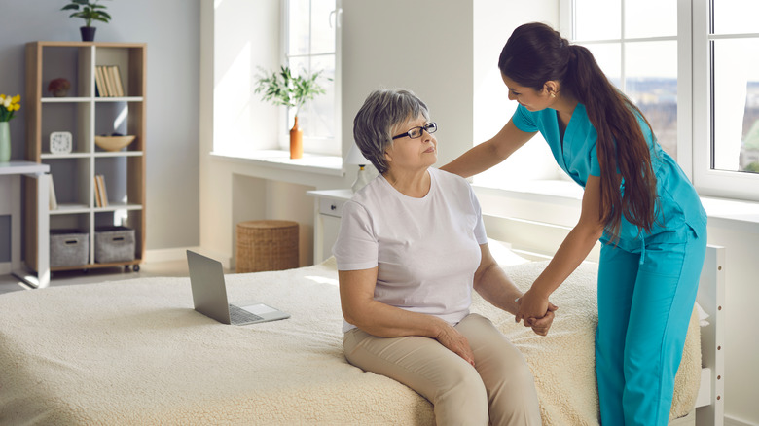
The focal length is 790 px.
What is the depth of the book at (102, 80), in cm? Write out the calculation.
Opposite edges: (97, 65), (104, 97)
True size ≈ 21.1 cm
Apparent size = √((104 - 97)² + (97 - 65)²) = 33 px
Depth = focal length × true size / apparent size = 790 × 21.1 / 33 = 505.1 cm
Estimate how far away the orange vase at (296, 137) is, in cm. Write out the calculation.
Opposite edges: (295, 115), (296, 159)
True size ≈ 27.3 cm
Apparent size = √((296 - 295)² + (159 - 115)²) = 44 px
Depth = focal length × true size / apparent size = 790 × 27.3 / 44 = 490.2 cm
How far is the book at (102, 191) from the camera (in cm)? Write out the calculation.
Opposite edges: (99, 174), (105, 207)
True size ≈ 22.2 cm
Apparent size = √((105 - 99)² + (207 - 174)²) = 34 px
Depth = focal length × true size / apparent size = 790 × 22.2 / 34 = 515.8 cm
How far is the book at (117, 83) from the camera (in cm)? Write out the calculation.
Opposite edges: (112, 65), (119, 97)
True size ≈ 21.2 cm
Apparent size = √((119 - 112)² + (97 - 65)²) = 33 px
Depth = focal length × true size / apparent size = 790 × 21.2 / 33 = 507.5 cm
